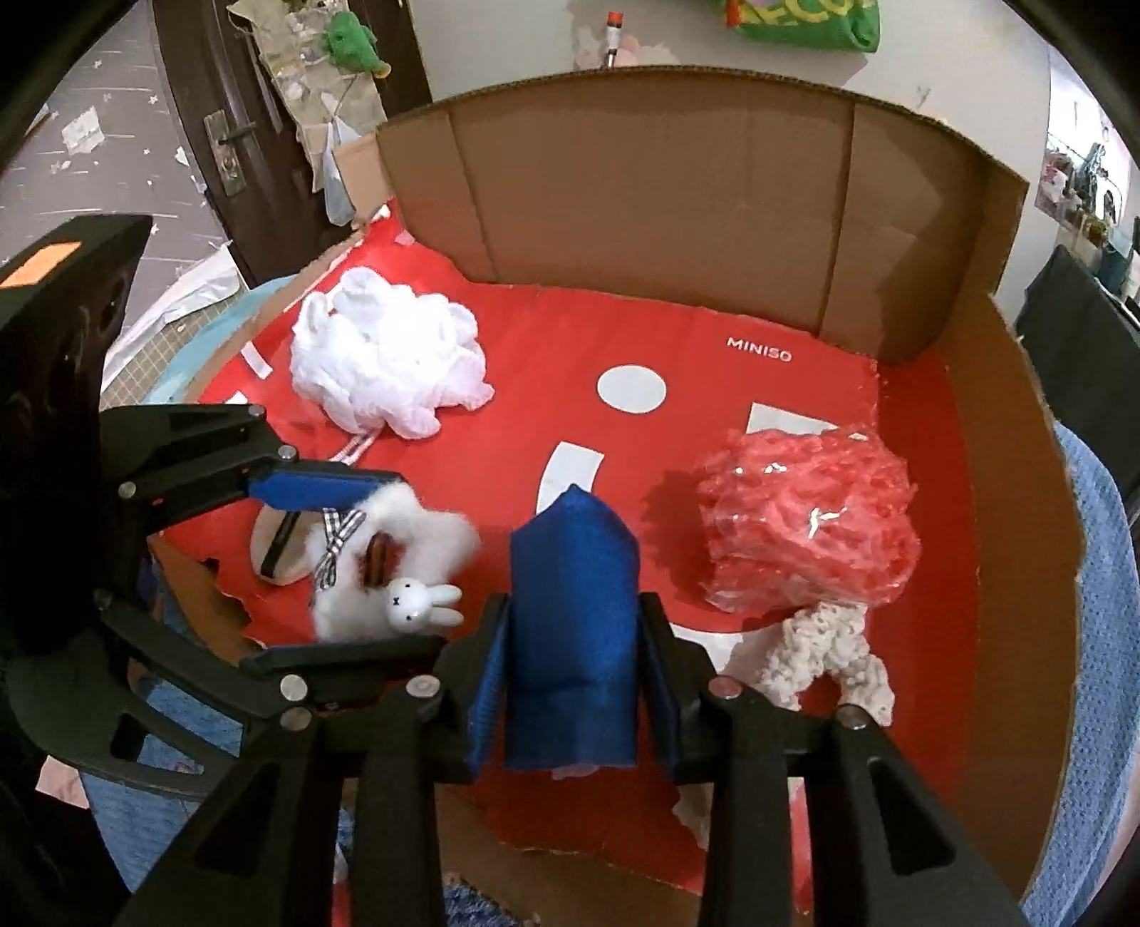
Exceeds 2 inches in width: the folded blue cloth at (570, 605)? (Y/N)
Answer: N
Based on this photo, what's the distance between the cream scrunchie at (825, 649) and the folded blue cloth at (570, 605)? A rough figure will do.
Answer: 3 inches
